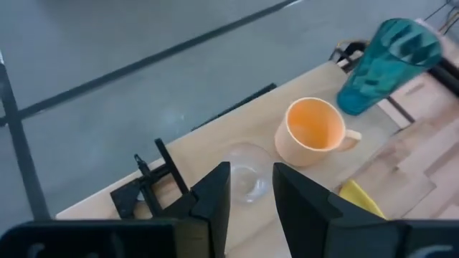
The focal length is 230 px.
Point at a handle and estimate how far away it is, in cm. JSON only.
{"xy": [353, 137], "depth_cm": 34.3}
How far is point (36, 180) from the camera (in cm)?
127.0
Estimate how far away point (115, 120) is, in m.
1.457
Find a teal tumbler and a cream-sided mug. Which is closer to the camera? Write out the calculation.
Teal tumbler: pixel (412, 41), depth: about 33.8 cm
Cream-sided mug: pixel (313, 135), depth: about 38.5 cm
Depths: 33.8 < 38.5
Closer: teal tumbler
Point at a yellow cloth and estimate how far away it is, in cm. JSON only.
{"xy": [353, 193], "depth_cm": 50.4}
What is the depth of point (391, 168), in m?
0.557
